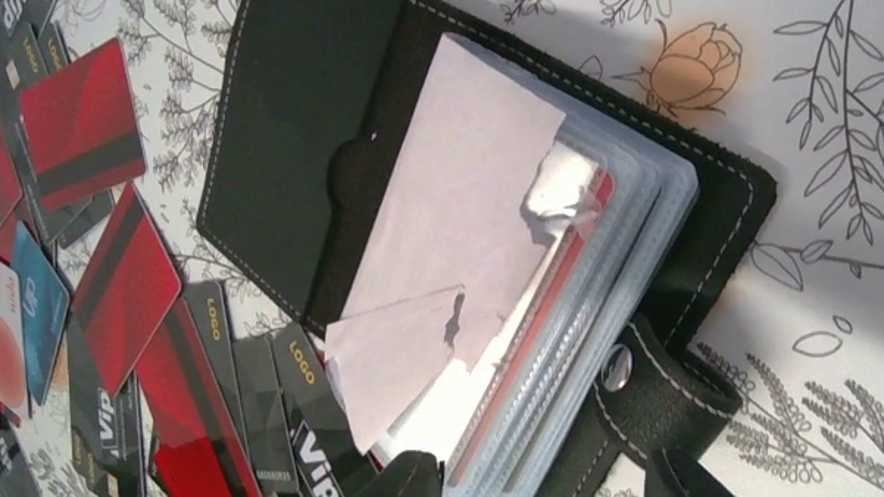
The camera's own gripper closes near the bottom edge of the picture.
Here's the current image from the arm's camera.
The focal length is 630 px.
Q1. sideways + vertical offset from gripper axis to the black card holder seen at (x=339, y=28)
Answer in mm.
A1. left 58 millimeters, up 55 millimeters

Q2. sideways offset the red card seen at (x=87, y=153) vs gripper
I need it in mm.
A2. left 195 millimeters

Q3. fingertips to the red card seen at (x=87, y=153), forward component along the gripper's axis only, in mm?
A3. 178 millimeters

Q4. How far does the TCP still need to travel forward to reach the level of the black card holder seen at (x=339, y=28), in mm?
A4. 105 millimeters

